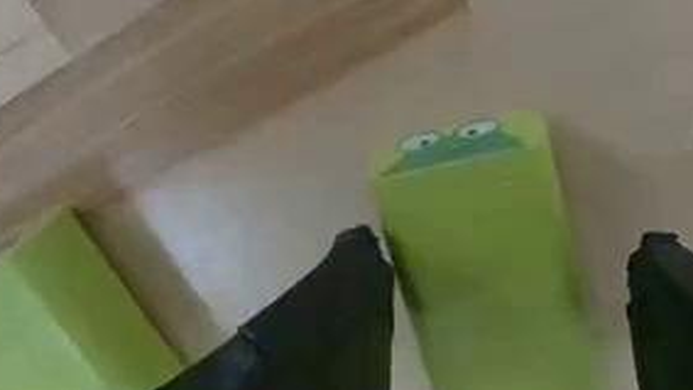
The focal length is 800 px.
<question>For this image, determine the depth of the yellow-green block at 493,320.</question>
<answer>4.3 in</answer>
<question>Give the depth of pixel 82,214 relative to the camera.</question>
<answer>5.1 in</answer>
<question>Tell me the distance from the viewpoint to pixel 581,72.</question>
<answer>4.3 in</answer>
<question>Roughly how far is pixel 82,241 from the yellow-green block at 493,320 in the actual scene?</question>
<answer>2.5 in</answer>
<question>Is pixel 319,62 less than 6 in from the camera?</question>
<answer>yes</answer>
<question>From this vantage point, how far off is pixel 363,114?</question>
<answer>4.5 in</answer>
